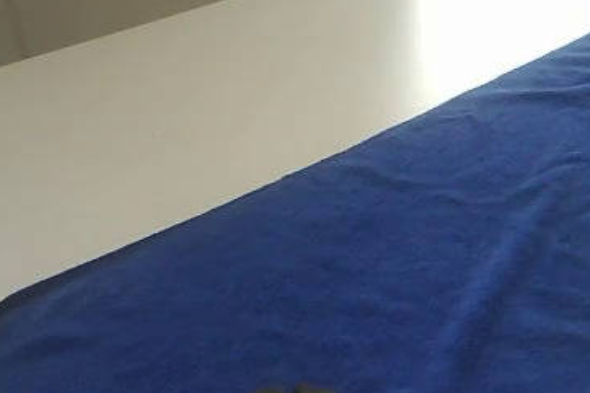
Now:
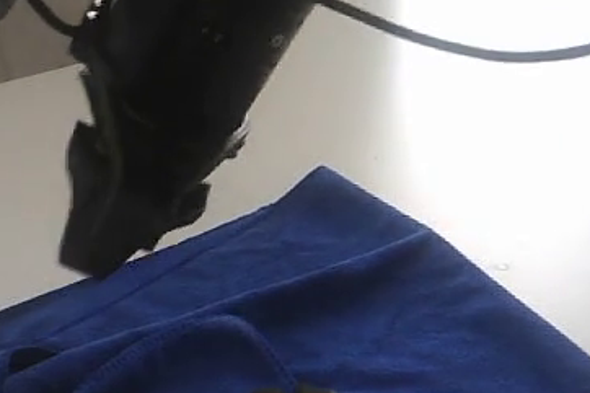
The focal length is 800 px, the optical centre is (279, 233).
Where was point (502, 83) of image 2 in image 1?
[525, 41]
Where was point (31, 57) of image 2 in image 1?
[48, 35]
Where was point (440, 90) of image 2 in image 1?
[462, 50]
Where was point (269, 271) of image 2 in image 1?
[294, 238]
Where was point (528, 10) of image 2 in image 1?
out of view
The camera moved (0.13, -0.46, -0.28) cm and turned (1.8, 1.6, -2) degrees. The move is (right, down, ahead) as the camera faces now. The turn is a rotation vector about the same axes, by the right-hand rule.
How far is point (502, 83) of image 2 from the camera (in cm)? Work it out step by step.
Same point in image 1: (525, 41)
Lens distortion: small
With the camera's turn undone = (525, 41) rotated by (-1.8, -1.6, 2) degrees = (505, 77)
Parallax in y = 77 - 83 = -6 px, too small to triangulate
Depth by eye ≈ 70.2 cm
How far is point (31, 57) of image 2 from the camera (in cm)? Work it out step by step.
Same point in image 1: (48, 35)
Lens distortion: small
With the camera's turn undone = (48, 35) rotated by (-1.8, -1.6, 2) degrees = (32, 52)
Parallax in y = 52 - 57 = -5 px, too small to triangulate
Depth by eye ≈ 76.1 cm
